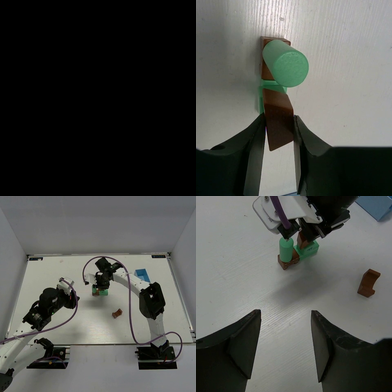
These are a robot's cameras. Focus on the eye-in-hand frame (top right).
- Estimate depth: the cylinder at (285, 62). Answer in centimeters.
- ~11.8 centimeters
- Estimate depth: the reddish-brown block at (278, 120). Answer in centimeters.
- ~13.5 centimeters
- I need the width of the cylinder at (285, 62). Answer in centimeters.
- ~2.8 centimeters
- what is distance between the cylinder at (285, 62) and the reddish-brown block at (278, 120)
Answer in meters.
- ~0.048 meters
